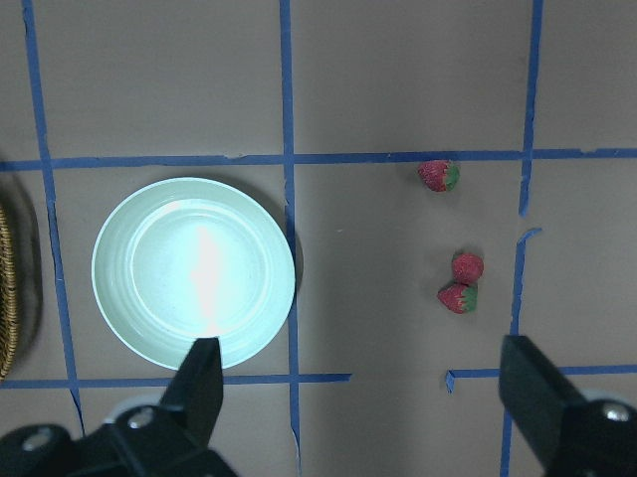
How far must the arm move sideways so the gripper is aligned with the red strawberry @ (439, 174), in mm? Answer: right by 87 mm
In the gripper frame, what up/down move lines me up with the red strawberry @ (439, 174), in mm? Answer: up by 38 mm
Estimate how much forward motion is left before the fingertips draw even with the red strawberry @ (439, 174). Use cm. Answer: 29.1 cm
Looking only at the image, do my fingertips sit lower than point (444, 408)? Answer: no
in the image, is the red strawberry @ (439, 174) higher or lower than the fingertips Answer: higher
